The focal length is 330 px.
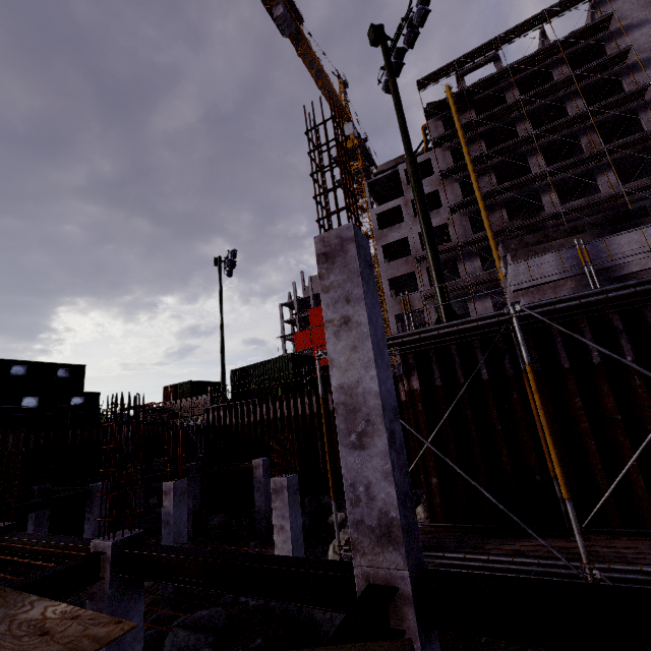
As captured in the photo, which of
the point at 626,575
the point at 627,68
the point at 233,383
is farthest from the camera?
the point at 627,68

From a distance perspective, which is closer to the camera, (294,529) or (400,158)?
(294,529)

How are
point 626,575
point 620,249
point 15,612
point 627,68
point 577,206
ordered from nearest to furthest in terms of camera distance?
point 15,612 → point 626,575 → point 620,249 → point 577,206 → point 627,68

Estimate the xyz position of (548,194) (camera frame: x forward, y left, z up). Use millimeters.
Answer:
(28750, -19721, 11545)

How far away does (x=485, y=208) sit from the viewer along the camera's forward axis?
2891cm

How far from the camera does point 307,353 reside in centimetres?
6631

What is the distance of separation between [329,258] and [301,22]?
53.4m

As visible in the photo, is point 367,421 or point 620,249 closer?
point 367,421

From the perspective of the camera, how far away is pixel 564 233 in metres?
10.5

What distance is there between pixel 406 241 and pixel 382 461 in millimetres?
35614

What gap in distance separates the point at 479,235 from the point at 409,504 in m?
32.2

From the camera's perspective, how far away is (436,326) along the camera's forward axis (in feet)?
20.6

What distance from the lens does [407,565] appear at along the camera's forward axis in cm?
325

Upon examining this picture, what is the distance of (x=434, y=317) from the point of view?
103 ft

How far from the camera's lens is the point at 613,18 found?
94.9 feet

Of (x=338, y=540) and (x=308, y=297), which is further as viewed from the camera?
(x=308, y=297)

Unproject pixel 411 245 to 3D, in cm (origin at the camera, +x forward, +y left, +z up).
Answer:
(3397, -897, 833)

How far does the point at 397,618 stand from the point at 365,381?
2.32 meters

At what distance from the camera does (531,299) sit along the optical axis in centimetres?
996

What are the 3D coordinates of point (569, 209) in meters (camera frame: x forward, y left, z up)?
(26.50, -19.83, 9.48)

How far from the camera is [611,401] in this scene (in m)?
6.11

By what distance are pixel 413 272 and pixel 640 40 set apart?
2643cm

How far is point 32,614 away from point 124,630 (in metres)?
1.43
